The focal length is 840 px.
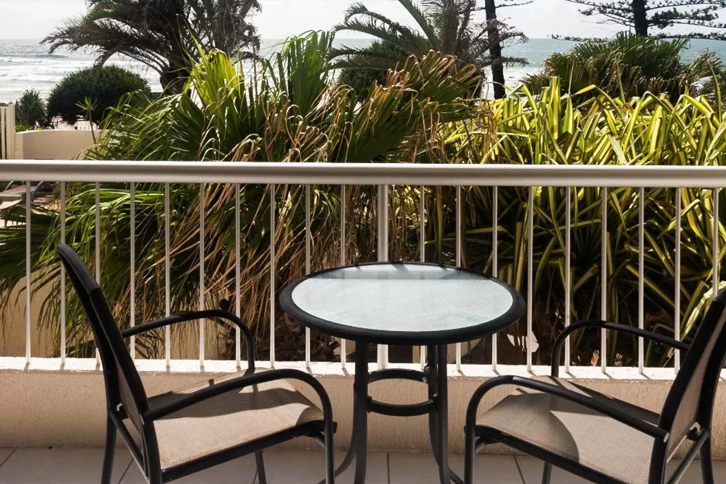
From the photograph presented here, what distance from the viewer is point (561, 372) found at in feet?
9.51

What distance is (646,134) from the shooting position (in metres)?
4.07

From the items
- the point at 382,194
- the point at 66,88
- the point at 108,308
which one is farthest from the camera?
the point at 66,88

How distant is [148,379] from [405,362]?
1684mm

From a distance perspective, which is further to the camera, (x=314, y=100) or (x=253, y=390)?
(x=314, y=100)

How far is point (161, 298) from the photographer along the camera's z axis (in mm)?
3748

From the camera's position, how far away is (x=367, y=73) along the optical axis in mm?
19966

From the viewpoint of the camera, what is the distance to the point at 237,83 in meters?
3.91

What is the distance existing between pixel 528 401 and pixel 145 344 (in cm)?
276

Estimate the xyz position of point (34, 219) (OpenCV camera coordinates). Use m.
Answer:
(-1.54, -0.11, 3.99)

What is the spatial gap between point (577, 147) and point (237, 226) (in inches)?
76.3

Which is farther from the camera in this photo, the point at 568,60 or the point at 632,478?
the point at 568,60

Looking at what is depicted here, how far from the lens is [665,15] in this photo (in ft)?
71.9

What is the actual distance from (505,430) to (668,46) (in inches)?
476

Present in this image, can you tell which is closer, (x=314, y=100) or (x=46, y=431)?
(x=46, y=431)

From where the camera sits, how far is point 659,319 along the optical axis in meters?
3.86

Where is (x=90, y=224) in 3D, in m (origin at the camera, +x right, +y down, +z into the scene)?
(-1.19, -0.08, 3.71)

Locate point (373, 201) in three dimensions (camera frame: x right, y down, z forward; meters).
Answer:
(0.05, -0.19, 3.90)

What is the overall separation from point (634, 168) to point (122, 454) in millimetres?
1956

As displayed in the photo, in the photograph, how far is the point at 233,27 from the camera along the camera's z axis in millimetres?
21122

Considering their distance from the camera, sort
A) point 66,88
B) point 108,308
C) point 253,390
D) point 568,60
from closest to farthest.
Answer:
1. point 108,308
2. point 253,390
3. point 568,60
4. point 66,88

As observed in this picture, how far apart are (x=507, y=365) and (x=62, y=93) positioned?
26974mm

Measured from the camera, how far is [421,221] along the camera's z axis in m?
2.92
